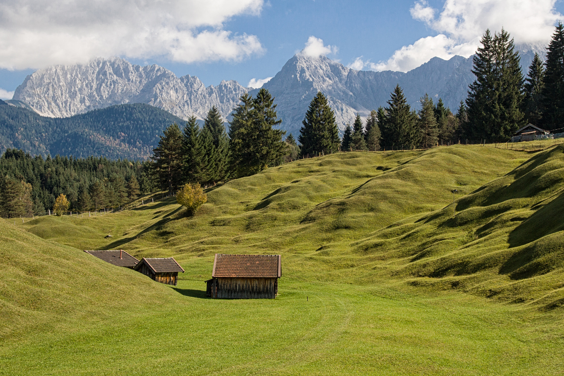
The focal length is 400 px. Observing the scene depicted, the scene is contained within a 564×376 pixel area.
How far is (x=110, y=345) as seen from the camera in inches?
1045

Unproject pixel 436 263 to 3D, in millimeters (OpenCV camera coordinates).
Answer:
(19245, 9403, 49812)

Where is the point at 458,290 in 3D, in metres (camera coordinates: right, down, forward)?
(18.20, 10.57, 41.31)

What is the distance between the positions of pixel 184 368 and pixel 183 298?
22970mm

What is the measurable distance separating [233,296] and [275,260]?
6861 millimetres

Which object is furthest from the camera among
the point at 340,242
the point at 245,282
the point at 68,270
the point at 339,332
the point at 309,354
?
the point at 340,242

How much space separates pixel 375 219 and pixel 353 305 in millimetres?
39287

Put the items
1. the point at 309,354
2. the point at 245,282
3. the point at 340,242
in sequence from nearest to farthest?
the point at 309,354 → the point at 245,282 → the point at 340,242

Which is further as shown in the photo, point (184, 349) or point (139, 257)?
point (139, 257)

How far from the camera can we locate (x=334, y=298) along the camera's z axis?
4491 cm

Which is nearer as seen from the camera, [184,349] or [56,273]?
[184,349]

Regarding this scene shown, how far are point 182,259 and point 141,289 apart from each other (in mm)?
30571

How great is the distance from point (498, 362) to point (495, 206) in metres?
42.8

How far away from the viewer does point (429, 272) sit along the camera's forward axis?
48.6 m

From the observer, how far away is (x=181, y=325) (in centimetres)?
3269

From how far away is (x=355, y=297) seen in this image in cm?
4531

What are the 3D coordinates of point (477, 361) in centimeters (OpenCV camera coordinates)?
(1155, 1022, 2358)

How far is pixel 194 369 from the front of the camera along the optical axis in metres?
22.5

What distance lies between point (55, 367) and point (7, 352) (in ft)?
12.4

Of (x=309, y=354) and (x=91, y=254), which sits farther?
(x=91, y=254)

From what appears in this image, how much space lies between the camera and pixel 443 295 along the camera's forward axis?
41.3m

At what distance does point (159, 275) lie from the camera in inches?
2132

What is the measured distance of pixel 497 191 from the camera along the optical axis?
6719 cm
